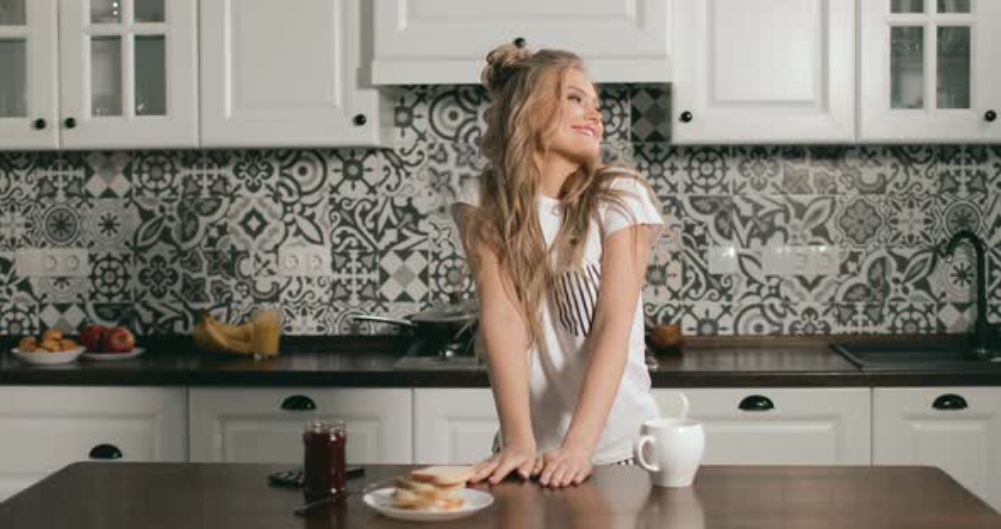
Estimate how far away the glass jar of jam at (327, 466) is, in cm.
191.4
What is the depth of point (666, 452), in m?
1.924
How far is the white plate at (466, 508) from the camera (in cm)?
178.5
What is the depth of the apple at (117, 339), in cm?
369.5
